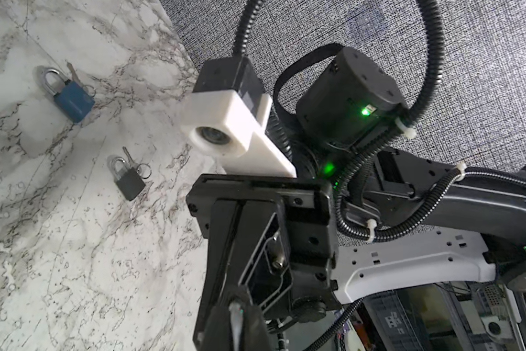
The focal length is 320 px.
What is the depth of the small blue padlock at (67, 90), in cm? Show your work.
Actual span ≈ 6.5 cm
Edge pixels: (52, 67), (84, 117)
Span in pixels = sqrt((84 - 52)^2 + (117 - 67)^2) = 59 px
Depth = focal length * actual span / span in pixels = 320 * 6.5 / 59 = 35.3 cm
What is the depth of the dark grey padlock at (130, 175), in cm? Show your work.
Actual span ≈ 5.2 cm
Edge pixels: (112, 157), (143, 188)
Span in pixels = sqrt((143 - 112)^2 + (188 - 157)^2) = 44 px
Depth = focal length * actual span / span in pixels = 320 * 5.2 / 44 = 37.8 cm
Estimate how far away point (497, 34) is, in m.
0.582
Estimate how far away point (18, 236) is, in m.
0.277
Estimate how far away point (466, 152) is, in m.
0.663
